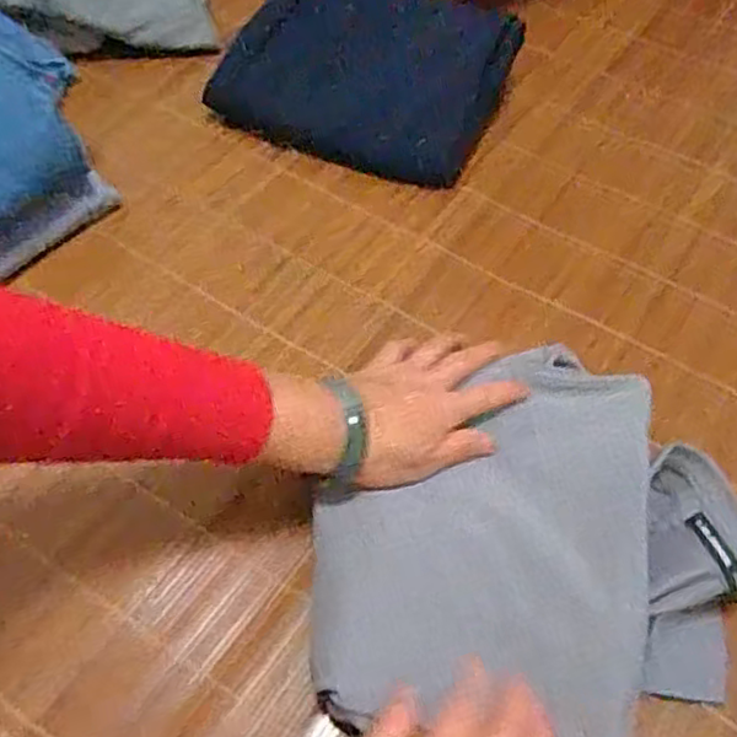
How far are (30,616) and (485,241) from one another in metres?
0.42

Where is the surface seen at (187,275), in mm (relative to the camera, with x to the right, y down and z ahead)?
(-142, -74, 646)

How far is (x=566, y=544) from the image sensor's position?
1.575ft

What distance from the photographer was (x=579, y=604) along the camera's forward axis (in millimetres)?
457

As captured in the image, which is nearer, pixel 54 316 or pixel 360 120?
pixel 54 316

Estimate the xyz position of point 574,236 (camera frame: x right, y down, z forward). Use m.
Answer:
(0.171, -0.109, 0.643)

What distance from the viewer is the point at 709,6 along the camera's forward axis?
0.82m

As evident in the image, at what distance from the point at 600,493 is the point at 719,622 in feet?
0.34

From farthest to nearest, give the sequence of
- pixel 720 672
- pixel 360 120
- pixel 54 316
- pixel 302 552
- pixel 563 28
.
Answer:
pixel 563 28, pixel 360 120, pixel 302 552, pixel 720 672, pixel 54 316

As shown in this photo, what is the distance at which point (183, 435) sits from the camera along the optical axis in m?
0.40

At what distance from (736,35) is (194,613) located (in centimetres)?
75.4

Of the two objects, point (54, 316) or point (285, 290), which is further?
point (285, 290)

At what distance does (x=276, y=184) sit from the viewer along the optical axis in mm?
687

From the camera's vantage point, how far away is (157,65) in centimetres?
77.3

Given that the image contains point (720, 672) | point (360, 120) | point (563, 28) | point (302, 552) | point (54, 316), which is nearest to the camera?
point (54, 316)

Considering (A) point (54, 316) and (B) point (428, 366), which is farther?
(B) point (428, 366)

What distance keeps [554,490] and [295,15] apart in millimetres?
497

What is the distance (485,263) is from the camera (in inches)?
24.94

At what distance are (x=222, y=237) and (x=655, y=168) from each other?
38.0 cm

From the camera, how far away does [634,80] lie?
75.4 centimetres

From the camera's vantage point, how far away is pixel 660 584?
45.2 centimetres

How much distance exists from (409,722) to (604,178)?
0.49 meters

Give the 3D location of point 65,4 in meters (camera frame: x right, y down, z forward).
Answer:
(-0.271, -0.330, 0.748)
